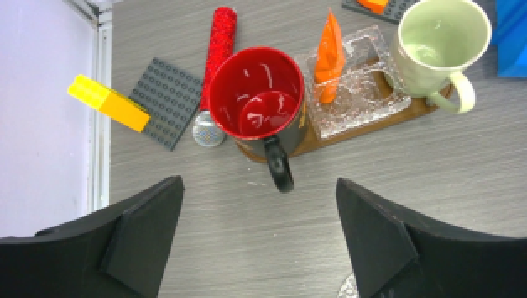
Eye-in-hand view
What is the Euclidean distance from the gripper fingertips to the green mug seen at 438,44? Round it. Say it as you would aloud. thirty-three centimetres
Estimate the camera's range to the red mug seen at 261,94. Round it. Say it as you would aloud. thirty-eight centimetres
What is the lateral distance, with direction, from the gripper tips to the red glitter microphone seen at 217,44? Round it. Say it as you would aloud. seven centimetres to the left
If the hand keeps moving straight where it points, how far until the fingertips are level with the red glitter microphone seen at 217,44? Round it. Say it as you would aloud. thirty-two centimetres
